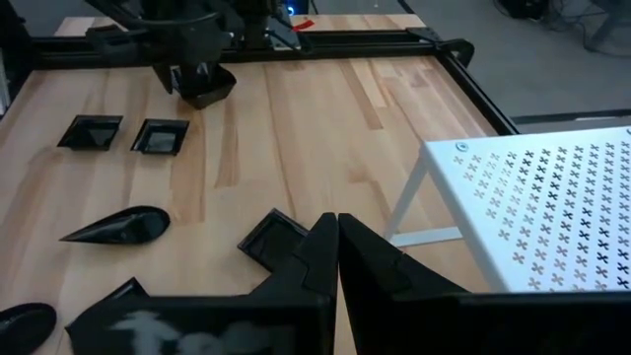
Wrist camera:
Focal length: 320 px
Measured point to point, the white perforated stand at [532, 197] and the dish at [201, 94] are 43.0 centimeters apart.
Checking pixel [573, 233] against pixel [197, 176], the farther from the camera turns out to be pixel [197, 176].
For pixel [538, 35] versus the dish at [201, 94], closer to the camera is the dish at [201, 94].
